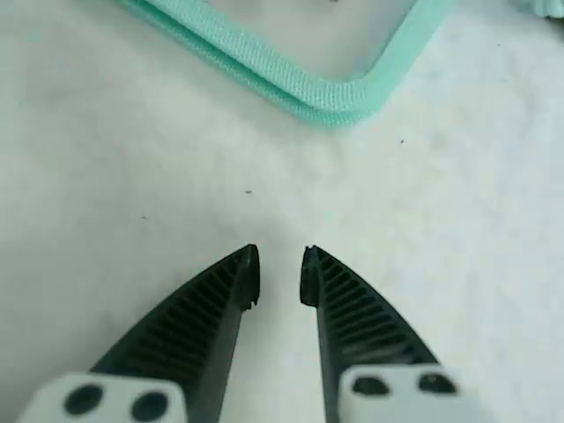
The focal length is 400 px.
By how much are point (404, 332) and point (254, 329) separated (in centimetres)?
7.0

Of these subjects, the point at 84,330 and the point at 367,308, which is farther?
the point at 84,330

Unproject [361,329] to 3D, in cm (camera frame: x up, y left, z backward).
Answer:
(-2.9, -1.7, -9.8)

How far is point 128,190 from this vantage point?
0.522 feet

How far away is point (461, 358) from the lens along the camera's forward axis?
0.508 ft

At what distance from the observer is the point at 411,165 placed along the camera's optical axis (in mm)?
168

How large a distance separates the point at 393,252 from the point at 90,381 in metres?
0.118

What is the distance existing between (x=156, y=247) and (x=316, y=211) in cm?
6.5

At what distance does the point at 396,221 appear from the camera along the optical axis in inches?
6.45

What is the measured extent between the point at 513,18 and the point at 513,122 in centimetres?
5.0

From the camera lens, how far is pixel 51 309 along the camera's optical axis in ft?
0.491

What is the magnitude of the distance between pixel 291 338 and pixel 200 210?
0.061 meters

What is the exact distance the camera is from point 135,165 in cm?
16.1

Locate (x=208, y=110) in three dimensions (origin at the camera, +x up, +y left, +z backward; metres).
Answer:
(0.042, 0.035, -0.167)

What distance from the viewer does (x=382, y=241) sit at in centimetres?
16.2

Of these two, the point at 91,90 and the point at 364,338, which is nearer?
the point at 364,338

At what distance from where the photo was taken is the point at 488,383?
154mm

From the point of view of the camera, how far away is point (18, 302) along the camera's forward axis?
0.149m

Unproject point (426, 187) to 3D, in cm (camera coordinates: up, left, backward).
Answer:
(1.0, -5.7, -16.7)

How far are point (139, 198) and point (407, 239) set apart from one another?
0.109 meters

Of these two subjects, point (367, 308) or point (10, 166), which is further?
point (10, 166)
